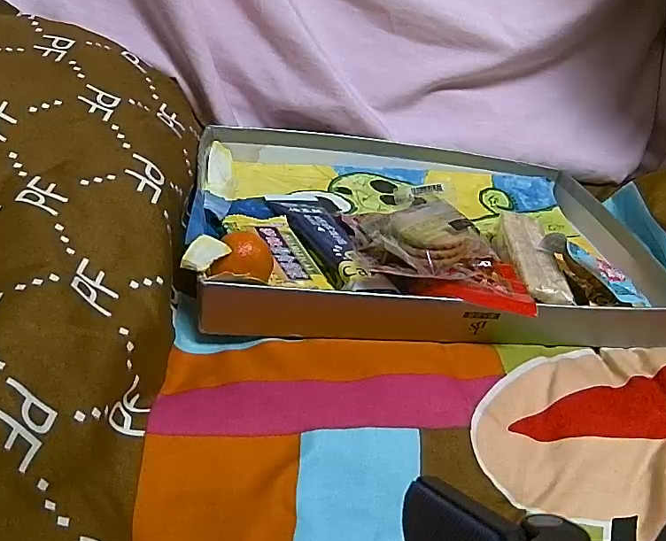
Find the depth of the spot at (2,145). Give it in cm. 35.9
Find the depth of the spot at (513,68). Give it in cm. 63.9
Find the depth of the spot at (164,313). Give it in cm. 35.6
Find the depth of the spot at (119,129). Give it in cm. 40.5
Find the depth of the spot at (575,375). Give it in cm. 38.4
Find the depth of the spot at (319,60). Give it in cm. 57.5
